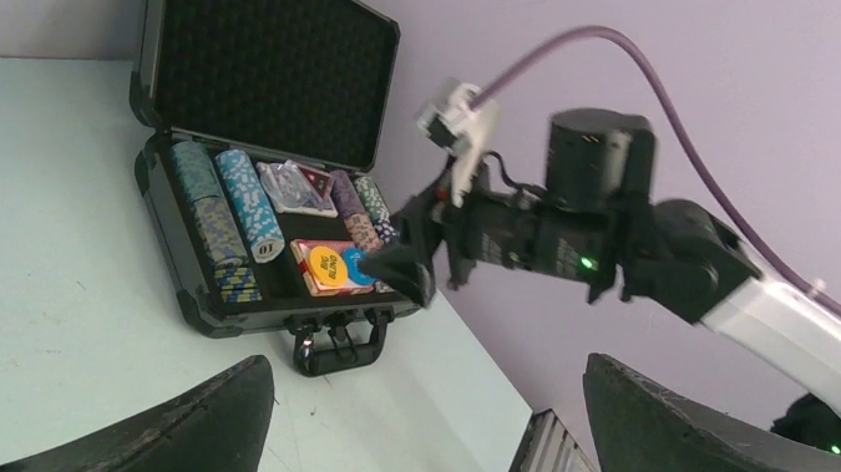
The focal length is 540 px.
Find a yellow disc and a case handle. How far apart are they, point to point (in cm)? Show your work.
Yellow disc: at (329, 268), depth ≈ 58.8 cm
Case handle: at (318, 361), depth ≈ 56.8 cm
Offset in the image plane ≈ 10.1 cm
Depth offset = 58.8 - 56.8 = 2.0 cm
Distance = sqrt(offset in the image plane^2 + depth offset^2) = sqrt(10.1^2 + 2.0^2) = 10.3 cm
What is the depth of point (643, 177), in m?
0.341
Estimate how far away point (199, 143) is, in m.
0.544
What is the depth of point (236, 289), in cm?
48.7
